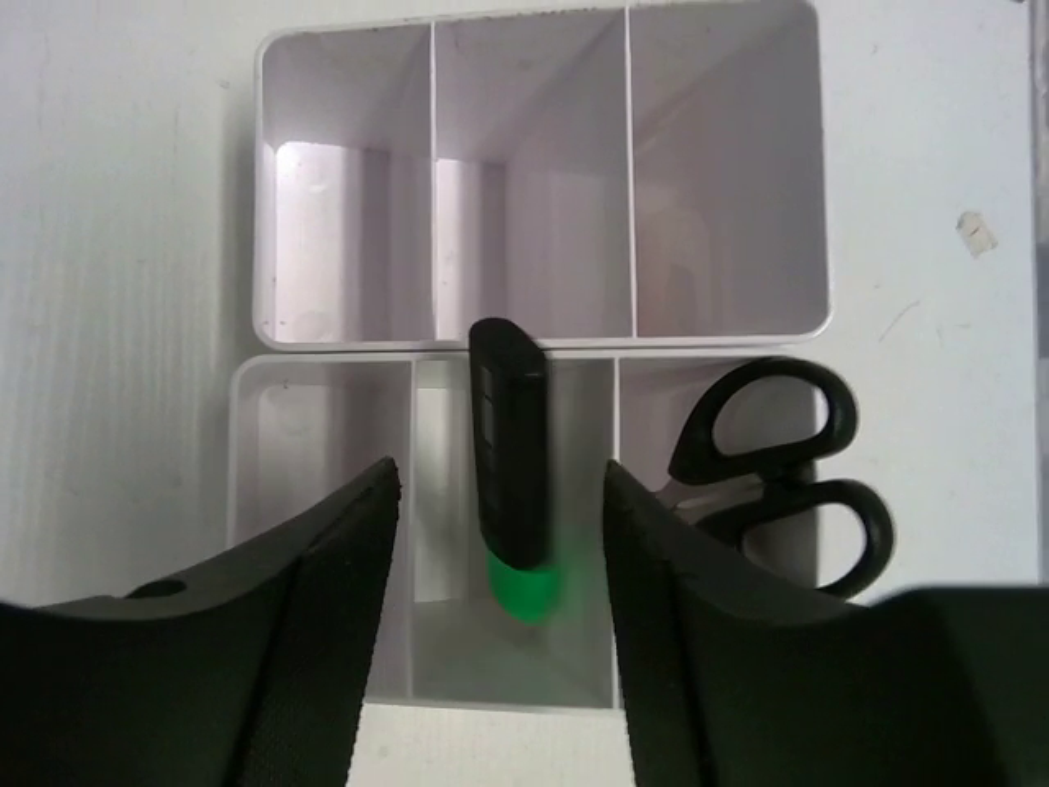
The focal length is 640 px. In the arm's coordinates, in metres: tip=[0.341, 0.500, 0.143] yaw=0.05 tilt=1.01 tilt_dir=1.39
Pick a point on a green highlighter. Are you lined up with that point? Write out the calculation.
Green highlighter: at (512, 443)
Going straight down, the gripper lands at: (486, 473)
Gap right in the picture ≈ 0.004 m
Gap up in the picture ≈ 0.008 m
Picture right, in the arm's axes = (cos(yaw), sin(yaw)) = (cos(0.05), sin(0.05)) = (0.999, 0.050)
Picture up, in the arm's axes = (-sin(yaw), cos(yaw)) = (-0.050, 0.999)
Move = gap right · picture right + gap up · picture up = 0.004 · (0.999, 0.050) + 0.008 · (-0.050, 0.999) = (0.004, 0.008) m
Goal = tip + move = (0.341, 0.500) + (0.004, 0.008) = (0.345, 0.508) m
Distance to move = √(0.004² + 0.008²) = 0.009 m
Lined up (within 0.02 m)? 0.009 < 0.02, so yes
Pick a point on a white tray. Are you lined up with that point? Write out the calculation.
White tray: at (820, 197)
Going straight down, the gripper lands at: (486, 473)
Gap right in the picture ≈ 0.084 m
Gap up in the picture ≈ 0.073 m
Picture right, in the arm's axes = (cos(yaw), sin(yaw)) = (cos(0.05), sin(0.05)) = (0.999, 0.050)
Picture up, in the arm's axes = (-sin(yaw), cos(yaw)) = (-0.050, 0.999)
Move = gap right · picture right + gap up · picture up = 0.084 · (0.999, 0.050) + 0.073 · (-0.050, 0.999) = (0.080, 0.077) m
Goal = tip + move = (0.341, 0.500) + (0.080, 0.077) = (0.421, 0.577) m
Distance to move = √(0.080² + 0.077²) = 0.111 m
Lined up (within 0.02 m)? 0.111 ≥ 0.02, so no
